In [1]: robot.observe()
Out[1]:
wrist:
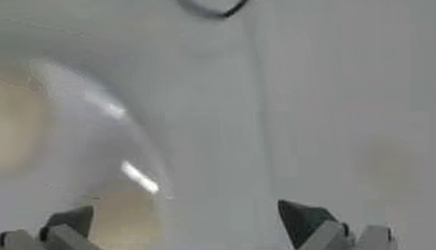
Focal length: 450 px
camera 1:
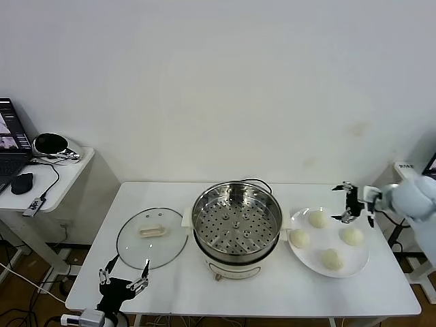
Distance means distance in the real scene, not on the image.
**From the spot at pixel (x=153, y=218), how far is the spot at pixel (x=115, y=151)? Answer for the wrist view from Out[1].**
2.9in

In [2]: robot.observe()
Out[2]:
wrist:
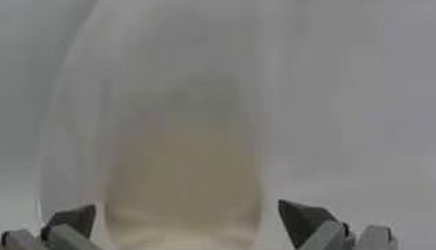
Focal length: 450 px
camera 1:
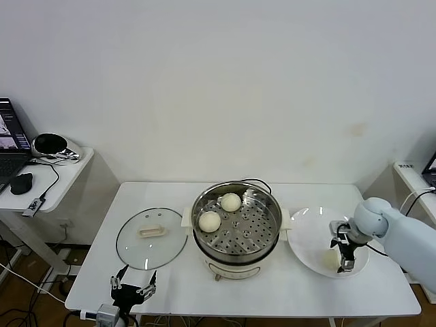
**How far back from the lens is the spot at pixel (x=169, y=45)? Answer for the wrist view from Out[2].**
9.0in

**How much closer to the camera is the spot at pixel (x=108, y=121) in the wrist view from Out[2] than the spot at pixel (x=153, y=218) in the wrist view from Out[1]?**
7.9in

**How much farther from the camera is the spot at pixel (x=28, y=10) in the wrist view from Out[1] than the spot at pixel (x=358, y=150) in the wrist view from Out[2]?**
5.1in

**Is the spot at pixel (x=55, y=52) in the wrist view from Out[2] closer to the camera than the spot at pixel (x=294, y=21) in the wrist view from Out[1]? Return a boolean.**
True

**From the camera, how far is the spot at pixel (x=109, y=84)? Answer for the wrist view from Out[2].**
8.8in

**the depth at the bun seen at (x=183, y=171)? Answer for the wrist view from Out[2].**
9.5in

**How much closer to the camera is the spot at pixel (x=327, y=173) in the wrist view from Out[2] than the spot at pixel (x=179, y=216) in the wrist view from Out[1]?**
7.8in

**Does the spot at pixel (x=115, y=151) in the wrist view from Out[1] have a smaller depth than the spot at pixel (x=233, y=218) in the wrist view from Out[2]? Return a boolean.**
False

